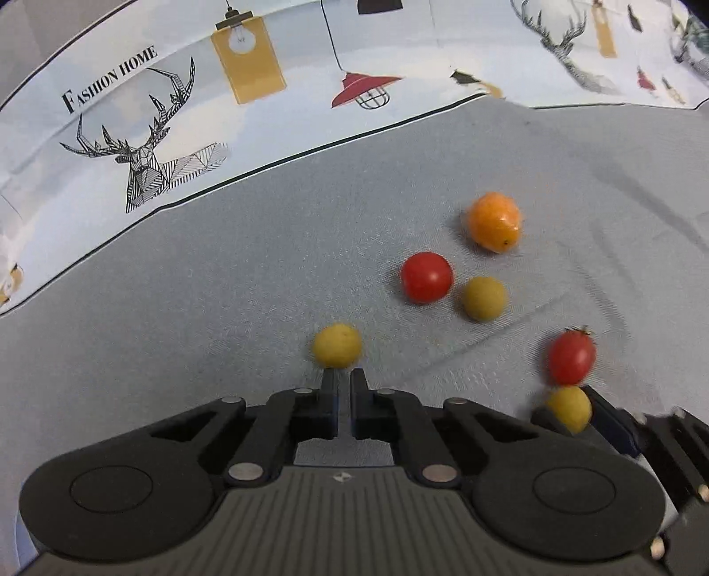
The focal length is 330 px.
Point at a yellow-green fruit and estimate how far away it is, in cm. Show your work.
Position in the image: (338, 343)
Endpoints: (312, 345), (361, 345)
Size in pixels = 361 - 312 = 49 px
Real size ≈ 2.6 cm
Distance from the camera = focal length * real size / size in pixels = 330 * 2.6 / 49 = 17.5 cm
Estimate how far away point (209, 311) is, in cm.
20.7
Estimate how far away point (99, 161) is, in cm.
29.6
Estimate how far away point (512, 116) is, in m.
0.255
